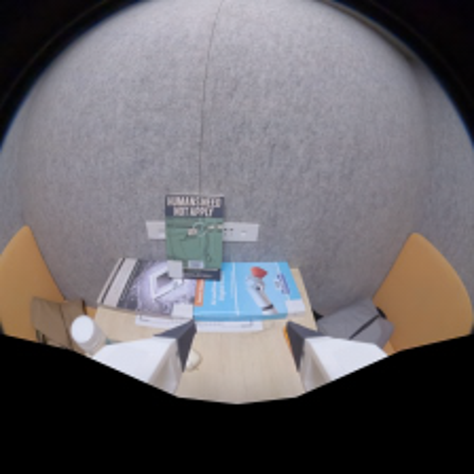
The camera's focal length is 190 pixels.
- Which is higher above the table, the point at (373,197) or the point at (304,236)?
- The point at (373,197) is higher.
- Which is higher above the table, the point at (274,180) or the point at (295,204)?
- The point at (274,180) is higher.
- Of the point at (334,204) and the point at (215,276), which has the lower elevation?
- It's the point at (215,276).
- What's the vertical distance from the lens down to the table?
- It's 358 millimetres up.
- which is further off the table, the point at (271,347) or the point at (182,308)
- The point at (182,308) is higher.
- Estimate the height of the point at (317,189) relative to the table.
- It's 256 millimetres up.
